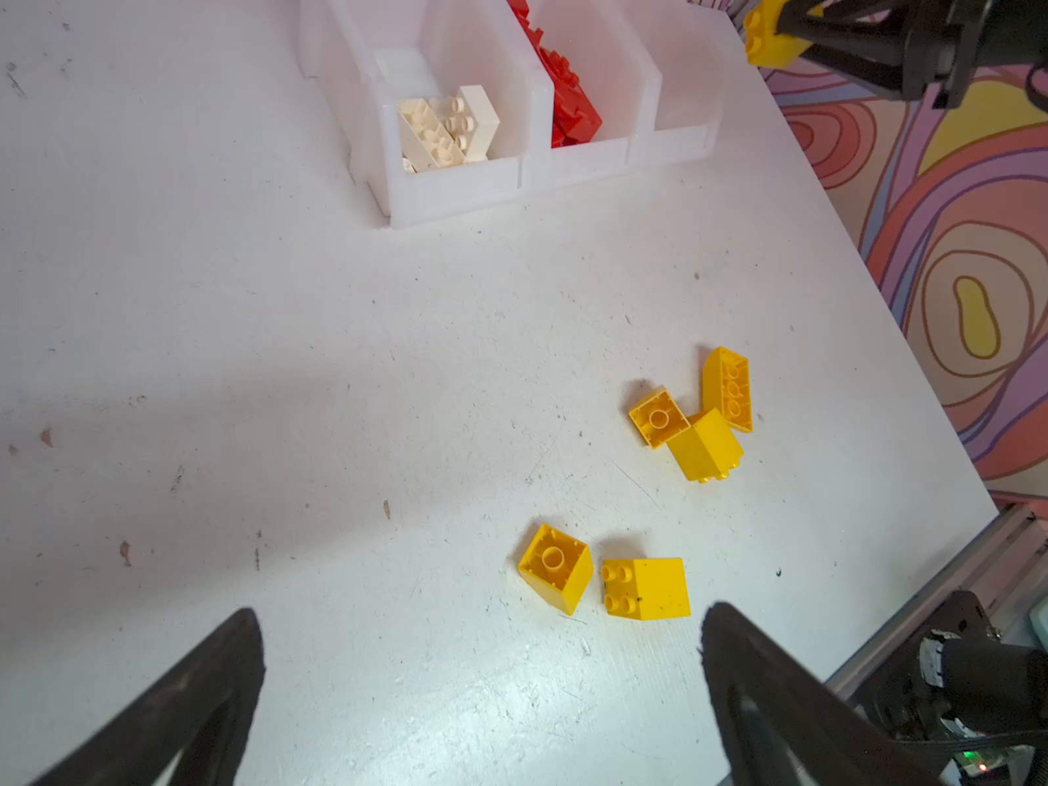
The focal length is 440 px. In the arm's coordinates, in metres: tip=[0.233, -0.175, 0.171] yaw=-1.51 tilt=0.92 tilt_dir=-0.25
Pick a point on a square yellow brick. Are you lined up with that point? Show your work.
Square yellow brick: at (557, 566)
Where the gripper would land if lowered vertically: (356, 606)
Gap right in the picture ≈ 0.117 m
Gap up in the picture ≈ 0.019 m
Picture right, in the arm's axes = (cos(yaw), sin(yaw)) = (cos(-1.51), sin(-1.51)) = (0.061, -0.998)
Picture up, in the arm's axes = (-sin(yaw), cos(yaw)) = (0.998, 0.061)
Move = gap right × picture right + gap up × picture up = 0.117 × (0.061, -0.998) + 0.019 × (0.998, 0.061) = (0.026, -0.116) m
New position = tip + move = (0.233, -0.175) + (0.026, -0.116) = (0.259, -0.291) m
Distance to move = √(0.026² + (-0.116)²) = 0.119 m
Lined up (within 0.02 m)? 0.119 ≥ 0.02, so no
